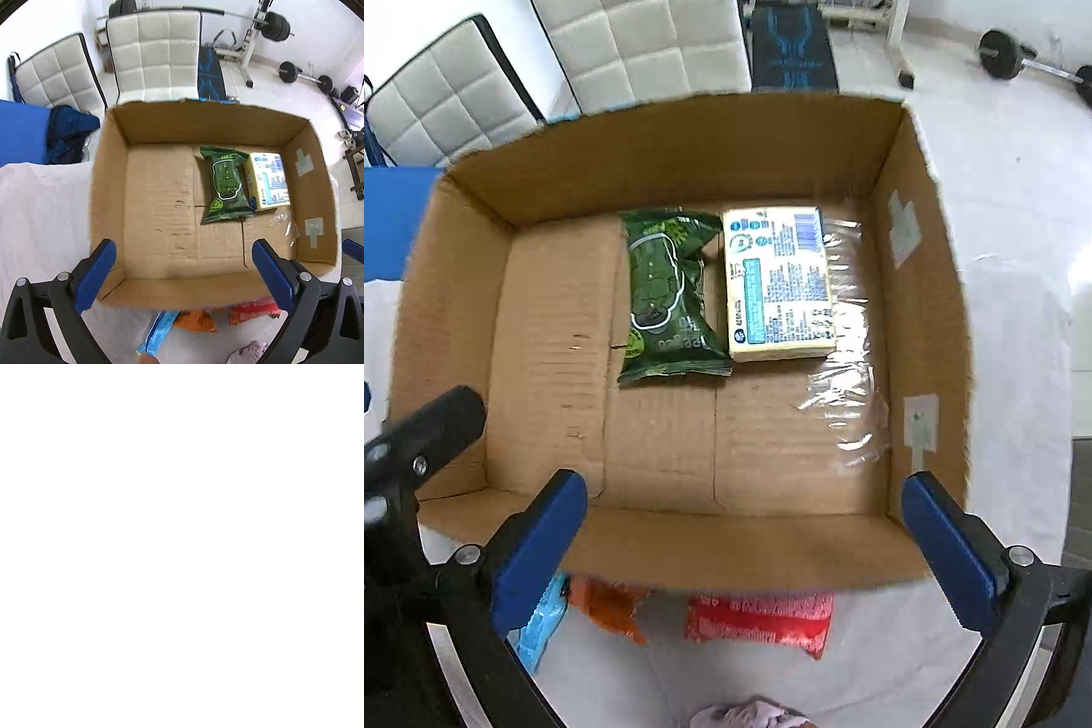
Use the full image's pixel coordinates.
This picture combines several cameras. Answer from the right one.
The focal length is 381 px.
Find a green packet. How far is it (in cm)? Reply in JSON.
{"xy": [669, 298], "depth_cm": 22.8}
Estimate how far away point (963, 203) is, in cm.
103.9
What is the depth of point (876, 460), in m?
0.241
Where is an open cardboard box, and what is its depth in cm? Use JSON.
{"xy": [438, 316], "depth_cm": 21.8}
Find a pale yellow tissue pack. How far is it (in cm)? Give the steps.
Position in the image: (777, 283)
Edge pixels: (726, 286), (830, 280)
Span in pixels = sqrt((830 - 726)**2 + (286 - 280)**2) = 104 px
Actual span ~ 6.1 cm
Depth = focal length * actual span / span in pixels = 381 * 6.1 / 104 = 22.3 cm
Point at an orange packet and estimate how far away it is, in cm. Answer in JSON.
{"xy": [611, 609], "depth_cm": 21.9}
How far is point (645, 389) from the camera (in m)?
0.265
